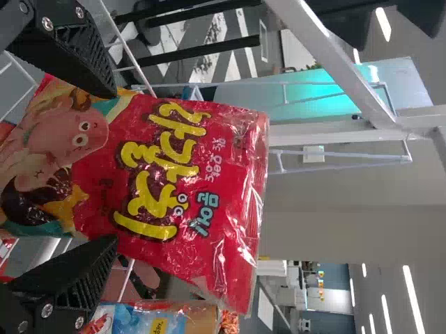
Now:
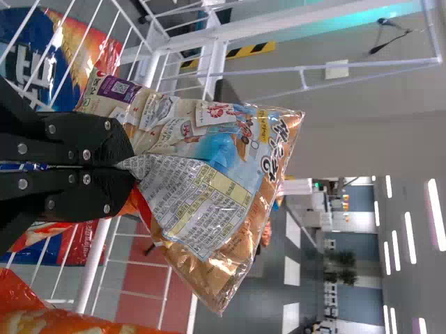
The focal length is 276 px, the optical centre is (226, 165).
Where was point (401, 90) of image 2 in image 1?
[375, 181]
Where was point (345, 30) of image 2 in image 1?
[320, 118]
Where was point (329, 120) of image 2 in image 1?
[306, 204]
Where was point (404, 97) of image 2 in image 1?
[378, 187]
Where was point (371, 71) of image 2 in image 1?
[346, 160]
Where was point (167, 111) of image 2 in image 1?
moved
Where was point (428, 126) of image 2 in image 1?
[402, 218]
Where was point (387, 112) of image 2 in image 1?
[362, 201]
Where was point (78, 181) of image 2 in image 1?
moved
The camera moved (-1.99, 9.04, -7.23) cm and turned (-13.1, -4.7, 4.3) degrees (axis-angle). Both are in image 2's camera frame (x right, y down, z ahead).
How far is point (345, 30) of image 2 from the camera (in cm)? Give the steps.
In image 1: (320, 118)
Lens distortion: small
Corrected for the turn = (320, 118) rotated by (13.1, 4.7, -4.3) degrees = (347, 37)
Parallax in y = 37 - 30 = 7 px, too small to triangulate
Estimated depth ~ 163.2 cm
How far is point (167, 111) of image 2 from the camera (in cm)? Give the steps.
In image 1: it moved, so can't triangulate
Estimated depth ~ 21.4 cm
